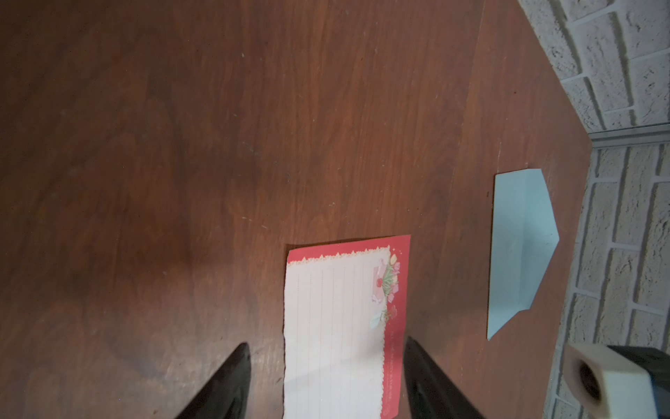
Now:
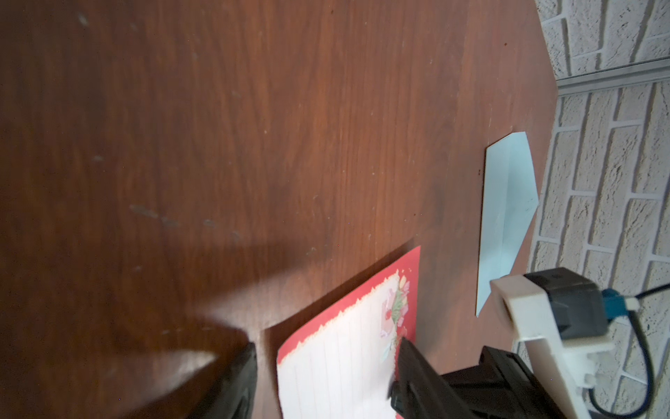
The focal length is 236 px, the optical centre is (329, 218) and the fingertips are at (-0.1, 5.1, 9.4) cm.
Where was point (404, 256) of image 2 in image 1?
[396, 237]
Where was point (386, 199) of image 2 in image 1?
[392, 188]
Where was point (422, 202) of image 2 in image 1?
[425, 201]
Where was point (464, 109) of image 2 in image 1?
[470, 137]
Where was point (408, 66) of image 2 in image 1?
[416, 97]
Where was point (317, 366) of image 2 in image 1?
[315, 291]
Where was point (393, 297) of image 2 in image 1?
[384, 268]
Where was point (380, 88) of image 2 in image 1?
[392, 108]
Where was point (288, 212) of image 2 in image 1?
[320, 172]
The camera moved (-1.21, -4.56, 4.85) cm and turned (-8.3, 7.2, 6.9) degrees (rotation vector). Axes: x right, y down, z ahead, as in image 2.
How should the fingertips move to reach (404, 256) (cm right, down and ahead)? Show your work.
In image 1: (396, 237)
Lens distortion: small
Corrected for the turn = (396, 237) rotated by (8.3, -7.2, -6.9) degrees = (365, 197)
Parallax in y = 197 − 256 = -59 px
Pixels from centre = 197 − 218 = -21 px
Depth = (focal length × move down − pixels from centre × move ahead) / parallax = (236 × (-4.56) − (-21) × 4.85) / (-59) = (-1076.16 − (-101.85)) / (-59) = -974.31 / (-59) = 16.5 cm
Right of the camera ≈ 5.3 cm
Down from the camera ≈ 2.5 cm
Offset = (right, down, depth) − fingertips = (5.3, 2.5, 16.5) − (-0.1, 5.1, 9.4) = (5.4, -2.6, 7.1) cm
Is that point where the fingertips would close? no
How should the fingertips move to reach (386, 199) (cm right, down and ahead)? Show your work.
In image 1: (392, 188)
Lens distortion: small
Corrected for the turn = (392, 188) rotated by (8.3, -7.2, -6.9) degrees = (356, 148)
Parallax in y = 148 − 199 = -51 px
Pixels from centre = 148 − 218 = -70 px
Depth = (focal length × move down − pixels from centre × move ahead) / parallax = (236 × (-4.56) − (-70) × 4.85) / (-51) = (-1076.16 − (-339.5)) / (-51) = -736.66 / (-51) = 14.4 cm
Right of the camera = (x − centre x) × depth / focal length = (386 − 329) × 14.4 / 236 = 3.5 cm
Down from the camera = (y − centre y) × depth / focal length = (199 − 218) × 14.4 / 236 = -1.2 cm
Offset = (right, down, depth) − fingertips = (3.5, -1.2, 14.4) − (-0.1, 5.1, 9.4) = (3.6, -6.3, 5.0) cm
Is that point where the fingertips would close? no
